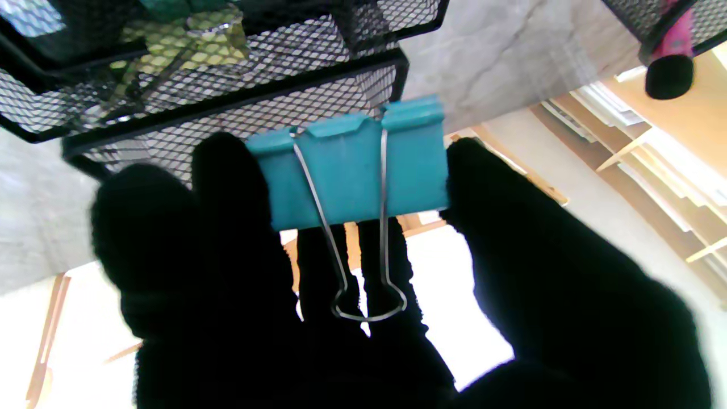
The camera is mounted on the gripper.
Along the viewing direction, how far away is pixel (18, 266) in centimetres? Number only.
30.5
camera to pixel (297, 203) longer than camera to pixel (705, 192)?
No.
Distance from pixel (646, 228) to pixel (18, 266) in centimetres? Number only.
61.5
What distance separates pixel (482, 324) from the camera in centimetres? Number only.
26.3
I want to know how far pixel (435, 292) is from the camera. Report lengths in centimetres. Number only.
28.0
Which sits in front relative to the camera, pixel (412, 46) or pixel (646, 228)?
pixel (412, 46)
